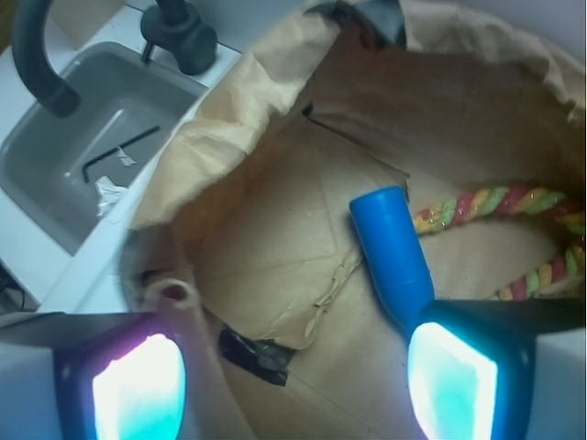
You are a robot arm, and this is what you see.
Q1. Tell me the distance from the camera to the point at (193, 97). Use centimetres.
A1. 31.7

